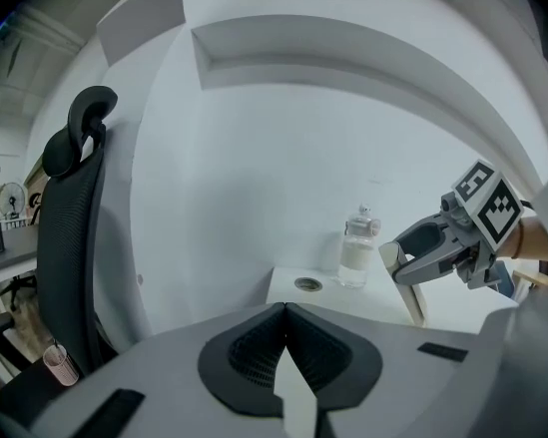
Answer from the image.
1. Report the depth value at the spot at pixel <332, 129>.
37.8 centimeters
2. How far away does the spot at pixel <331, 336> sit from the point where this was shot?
5.7 centimeters
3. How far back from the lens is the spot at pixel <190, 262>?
45.9 centimeters
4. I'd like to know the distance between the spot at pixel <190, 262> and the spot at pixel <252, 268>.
21.5 centimeters
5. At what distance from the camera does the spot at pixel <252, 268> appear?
43.8 centimeters
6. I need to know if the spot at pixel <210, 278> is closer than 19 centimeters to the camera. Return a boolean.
false
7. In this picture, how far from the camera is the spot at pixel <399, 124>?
34.8 centimeters
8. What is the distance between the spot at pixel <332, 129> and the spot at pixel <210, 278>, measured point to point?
59.3 centimeters
